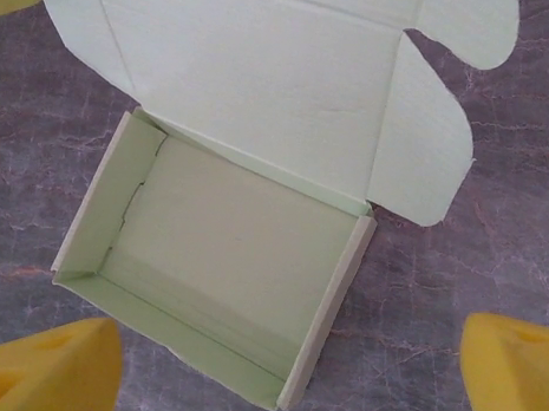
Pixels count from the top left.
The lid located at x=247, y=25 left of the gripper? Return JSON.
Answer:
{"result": true}
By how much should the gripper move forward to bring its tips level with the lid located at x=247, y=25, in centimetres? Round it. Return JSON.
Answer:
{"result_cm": 11}
